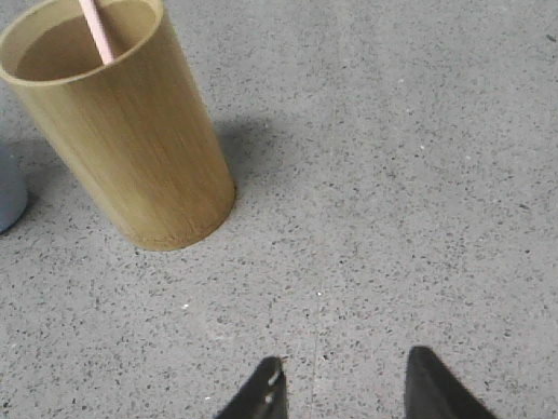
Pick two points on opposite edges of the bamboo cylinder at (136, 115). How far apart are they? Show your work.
Actual size: about 7.6 cm
Edge pixels: (54, 149), (198, 90)
Size in the image = sqrt((198 - 54)^2 + (149 - 90)^2) = 156 px
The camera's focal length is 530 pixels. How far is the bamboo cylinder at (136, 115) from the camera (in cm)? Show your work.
Distance from the camera = focal length * actual size / size in the image = 530 * 7.6 / 156 = 25.8 cm
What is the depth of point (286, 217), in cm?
34.0
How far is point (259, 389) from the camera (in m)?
0.095
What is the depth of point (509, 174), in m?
0.342
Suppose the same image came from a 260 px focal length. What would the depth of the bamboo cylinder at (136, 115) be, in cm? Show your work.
Distance from the camera = focal length * actual size / size in the image = 260 * 7.6 / 156 = 12.7 cm
